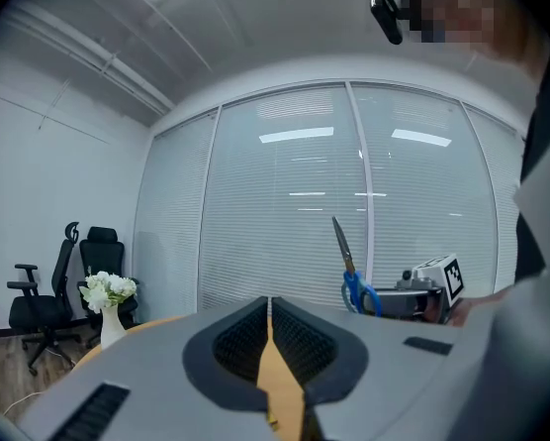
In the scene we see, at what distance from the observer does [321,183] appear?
2.778 feet

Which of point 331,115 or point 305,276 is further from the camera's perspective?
point 331,115

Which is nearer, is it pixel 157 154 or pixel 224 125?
pixel 224 125

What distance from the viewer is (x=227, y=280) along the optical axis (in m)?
0.91

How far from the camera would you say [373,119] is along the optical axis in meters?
0.81

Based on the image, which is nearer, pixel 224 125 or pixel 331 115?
pixel 331 115

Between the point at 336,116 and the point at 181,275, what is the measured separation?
1.64 m

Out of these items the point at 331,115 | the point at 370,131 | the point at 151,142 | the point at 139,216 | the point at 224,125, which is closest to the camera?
the point at 370,131

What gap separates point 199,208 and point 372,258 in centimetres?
117.5

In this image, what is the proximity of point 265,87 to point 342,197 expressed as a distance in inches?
45.05

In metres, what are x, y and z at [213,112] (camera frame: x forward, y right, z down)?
(1.205, -0.580, -1.057)

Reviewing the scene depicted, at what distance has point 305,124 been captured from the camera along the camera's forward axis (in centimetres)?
93.0

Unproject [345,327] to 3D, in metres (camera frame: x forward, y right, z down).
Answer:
(0.064, 0.038, 0.055)

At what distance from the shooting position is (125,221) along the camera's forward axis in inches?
50.35

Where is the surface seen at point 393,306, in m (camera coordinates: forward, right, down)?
(0.146, 0.151, 0.106)

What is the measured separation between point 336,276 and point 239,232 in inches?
24.92

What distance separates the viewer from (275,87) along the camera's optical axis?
40.36 inches

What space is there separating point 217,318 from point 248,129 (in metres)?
1.25

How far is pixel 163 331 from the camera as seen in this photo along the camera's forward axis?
0.06 m

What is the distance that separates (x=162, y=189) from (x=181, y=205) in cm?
37.8

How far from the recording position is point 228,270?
0.92 m

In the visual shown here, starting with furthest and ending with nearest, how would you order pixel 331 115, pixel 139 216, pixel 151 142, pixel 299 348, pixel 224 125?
pixel 151 142 > pixel 139 216 > pixel 224 125 > pixel 331 115 > pixel 299 348

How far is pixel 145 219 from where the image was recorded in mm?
1247
